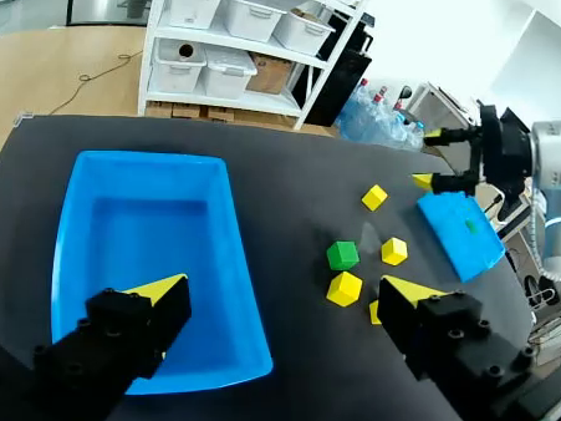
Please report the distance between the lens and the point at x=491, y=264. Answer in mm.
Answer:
approx. 391mm
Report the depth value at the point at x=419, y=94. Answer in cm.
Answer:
approx. 231.0cm
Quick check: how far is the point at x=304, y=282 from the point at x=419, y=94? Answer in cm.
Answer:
approx. 279.1cm
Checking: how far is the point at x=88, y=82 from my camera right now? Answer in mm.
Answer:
approx. 1317mm
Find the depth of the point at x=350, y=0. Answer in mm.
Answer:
approx. 1133mm
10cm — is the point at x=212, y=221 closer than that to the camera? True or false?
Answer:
false
